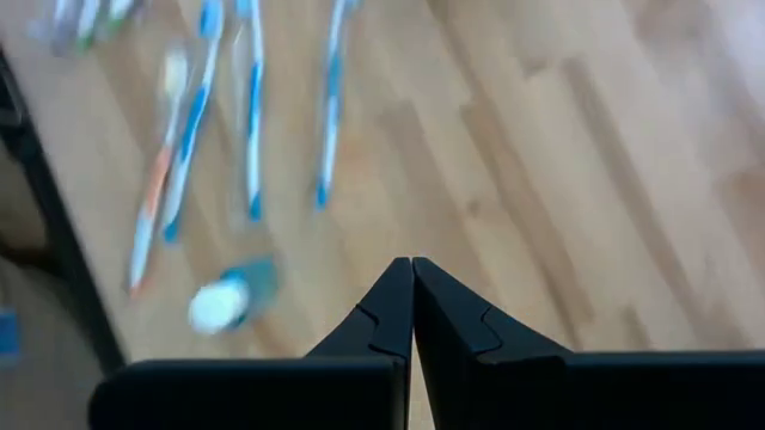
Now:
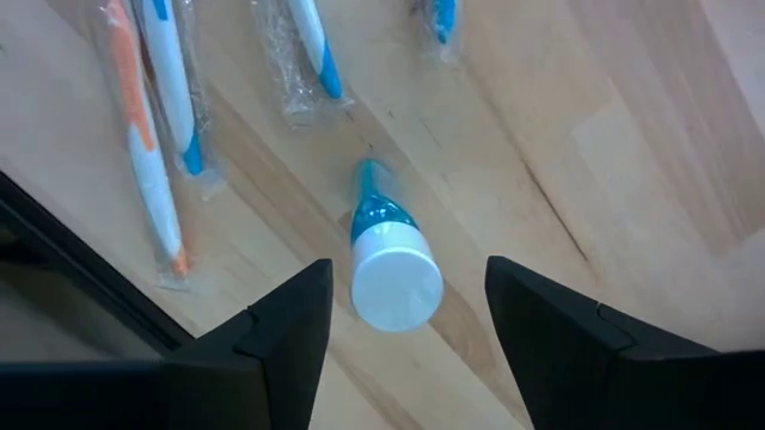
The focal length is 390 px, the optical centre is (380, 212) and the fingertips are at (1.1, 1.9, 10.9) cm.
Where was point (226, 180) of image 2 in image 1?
[184, 253]
